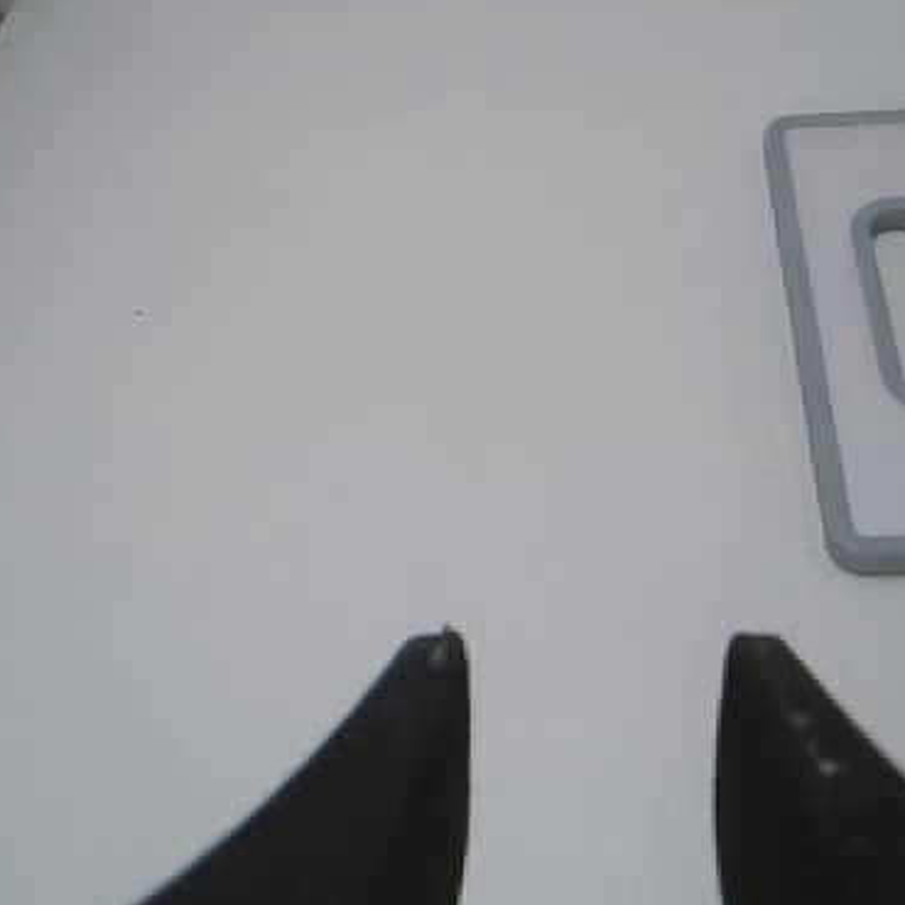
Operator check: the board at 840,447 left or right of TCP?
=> right
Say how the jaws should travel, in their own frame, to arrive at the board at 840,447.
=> right: 88 mm, down: 83 mm, forward: 279 mm
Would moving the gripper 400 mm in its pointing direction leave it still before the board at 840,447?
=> no
